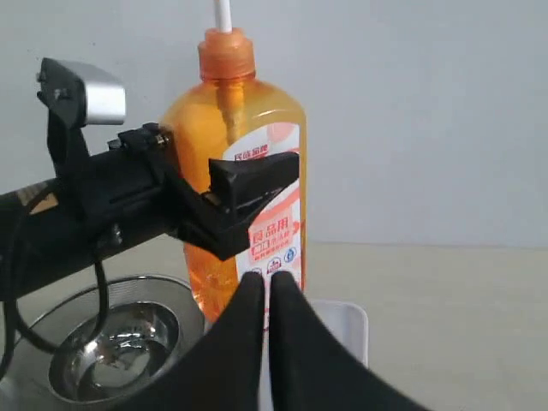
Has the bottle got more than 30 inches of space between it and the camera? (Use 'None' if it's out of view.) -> Nope
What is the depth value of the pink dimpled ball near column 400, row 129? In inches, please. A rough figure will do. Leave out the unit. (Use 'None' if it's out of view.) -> None
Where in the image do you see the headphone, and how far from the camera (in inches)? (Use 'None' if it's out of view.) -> None
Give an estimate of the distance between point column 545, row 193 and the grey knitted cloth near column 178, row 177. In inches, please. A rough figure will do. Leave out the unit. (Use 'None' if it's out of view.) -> None
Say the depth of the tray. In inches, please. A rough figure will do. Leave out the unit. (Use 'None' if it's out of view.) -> 21
